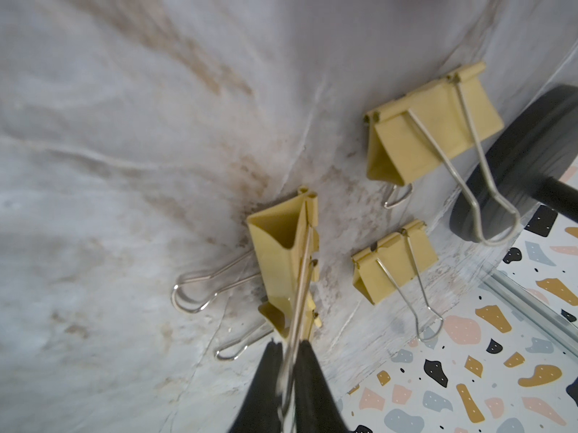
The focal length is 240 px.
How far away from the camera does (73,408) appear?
0.100 meters

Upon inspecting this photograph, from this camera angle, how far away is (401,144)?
8.3 cm

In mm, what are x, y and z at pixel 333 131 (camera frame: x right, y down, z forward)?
(15, -27, 83)

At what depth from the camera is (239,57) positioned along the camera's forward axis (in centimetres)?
5.8

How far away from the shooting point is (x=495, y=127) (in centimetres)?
9.2

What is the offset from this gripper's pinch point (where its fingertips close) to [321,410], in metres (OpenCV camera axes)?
(0.007, -0.004, -0.033)

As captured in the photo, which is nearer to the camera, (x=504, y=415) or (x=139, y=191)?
(x=139, y=191)

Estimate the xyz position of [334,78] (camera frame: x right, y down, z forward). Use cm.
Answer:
(1.4, -3.9, 7.3)

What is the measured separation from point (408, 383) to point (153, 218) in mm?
542

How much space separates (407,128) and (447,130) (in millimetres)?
16

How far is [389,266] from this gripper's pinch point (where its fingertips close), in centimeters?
7.7

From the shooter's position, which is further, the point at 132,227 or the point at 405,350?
the point at 405,350

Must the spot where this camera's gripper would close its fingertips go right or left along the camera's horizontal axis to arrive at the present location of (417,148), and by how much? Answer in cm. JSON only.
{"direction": "right", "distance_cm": 4.3}

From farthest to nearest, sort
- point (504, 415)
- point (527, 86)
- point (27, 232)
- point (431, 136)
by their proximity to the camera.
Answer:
1. point (504, 415)
2. point (527, 86)
3. point (431, 136)
4. point (27, 232)

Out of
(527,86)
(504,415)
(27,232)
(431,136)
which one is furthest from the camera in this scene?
(504,415)

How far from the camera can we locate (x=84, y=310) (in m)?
0.076

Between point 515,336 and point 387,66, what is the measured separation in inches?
22.99

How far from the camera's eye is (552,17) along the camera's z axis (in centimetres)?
10.6

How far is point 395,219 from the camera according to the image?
0.466 feet

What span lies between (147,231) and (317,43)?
0.224ft

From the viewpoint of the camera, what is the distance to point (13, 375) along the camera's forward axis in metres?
0.078

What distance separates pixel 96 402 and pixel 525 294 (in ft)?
2.053

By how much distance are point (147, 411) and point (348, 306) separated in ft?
0.445

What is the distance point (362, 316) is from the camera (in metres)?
0.214

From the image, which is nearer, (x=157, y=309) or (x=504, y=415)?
(x=157, y=309)

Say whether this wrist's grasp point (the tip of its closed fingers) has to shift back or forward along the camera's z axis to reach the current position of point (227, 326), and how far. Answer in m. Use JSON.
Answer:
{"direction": "forward", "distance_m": 0.025}

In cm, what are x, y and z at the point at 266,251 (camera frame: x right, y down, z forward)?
(-0.8, 1.2, 8.6)
